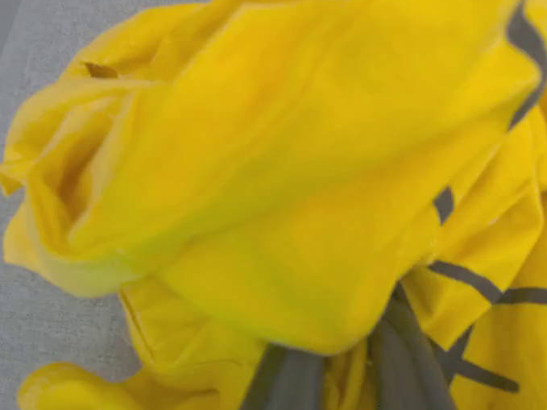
The spot at pixel x=88, y=10 and the spot at pixel x=70, y=331 differ in depth, and the closer of them is the spot at pixel x=70, y=331.
Along the camera's viewing axis, the spot at pixel x=34, y=291 is 172 mm out.
The vector from the spot at pixel x=37, y=285 to the spot at pixel x=34, y=291 has a length of 3 mm.
The spot at pixel x=37, y=317 has a depth from the camera of 170 mm.
The spot at pixel x=37, y=285 is at a depth of 172 mm.
The spot at pixel x=90, y=335 is at a depth of 161 mm.
